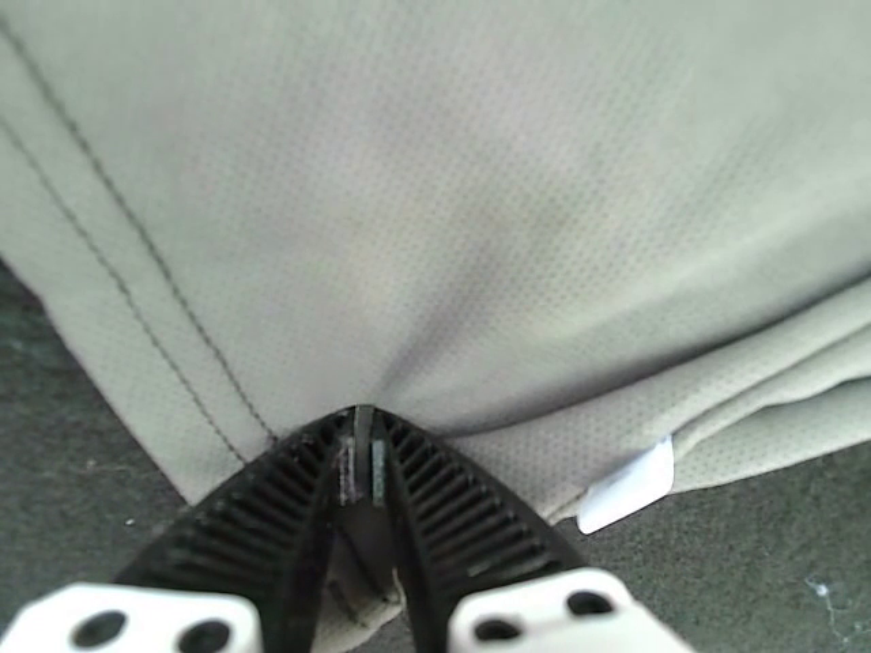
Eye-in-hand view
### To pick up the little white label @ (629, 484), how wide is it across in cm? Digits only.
1.2

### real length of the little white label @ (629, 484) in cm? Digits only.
3.1

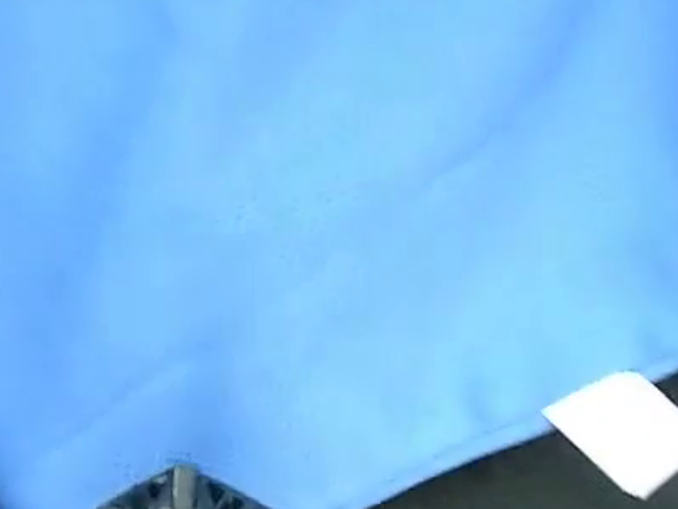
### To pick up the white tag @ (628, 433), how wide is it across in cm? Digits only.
1.7

